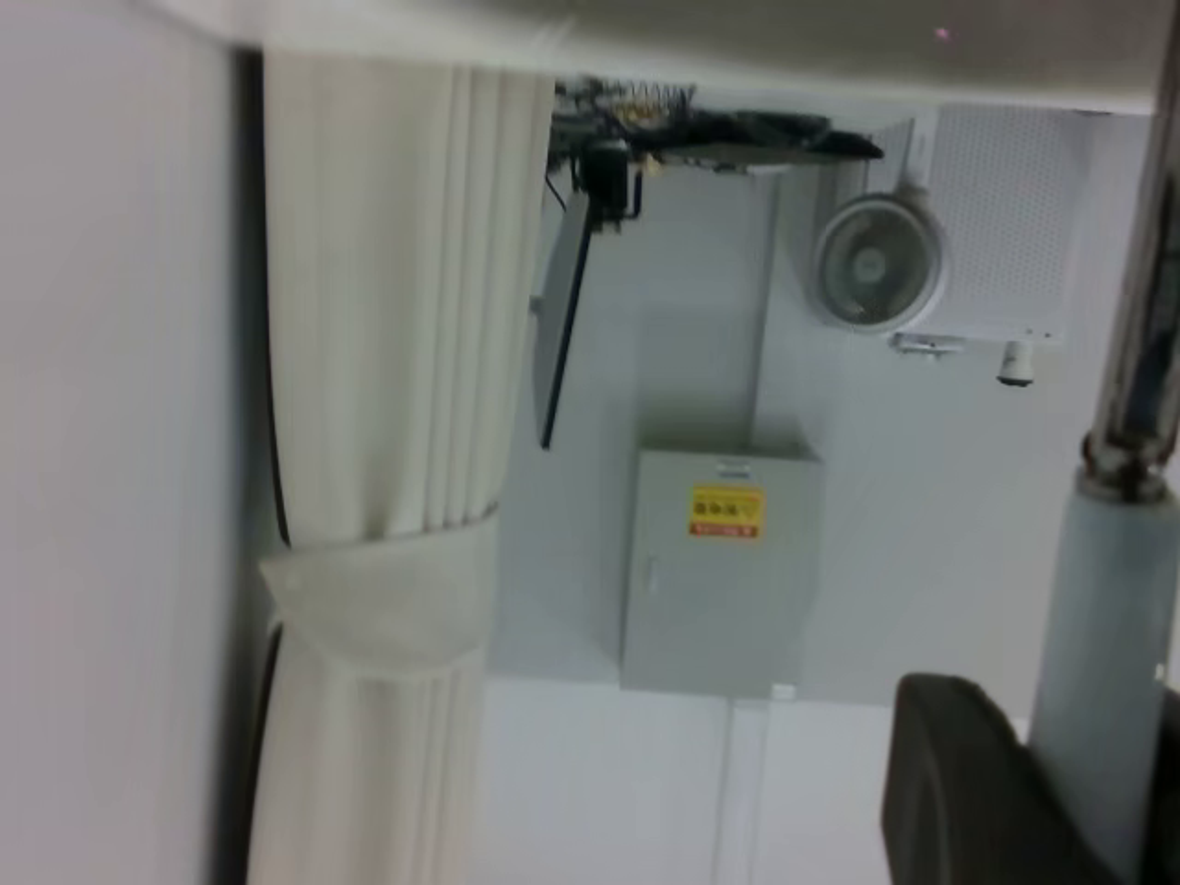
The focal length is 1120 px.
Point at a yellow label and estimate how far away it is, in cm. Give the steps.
Position in the image: (723, 511)
Opposite edges: (690, 513), (764, 513)
Span in pixels = 764 - 690 = 74 px
Real span: about 18.9 cm
Distance from the camera = focal length * real span / span in pixels = 1120 * 18.9 / 74 = 286.1 cm
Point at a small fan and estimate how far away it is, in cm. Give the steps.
Position in the image: (882, 262)
Opposite edges: (822, 231), (936, 220)
Span in pixels = sqrt((936 - 822)^2 + (231 - 220)^2) = 115 px
Real span: about 24.1 cm
Distance from the camera = focal length * real span / span in pixels = 1120 * 24.1 / 115 = 234.7 cm
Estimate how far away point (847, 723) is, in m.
3.019
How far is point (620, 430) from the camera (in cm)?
292.0
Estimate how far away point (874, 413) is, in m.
2.885
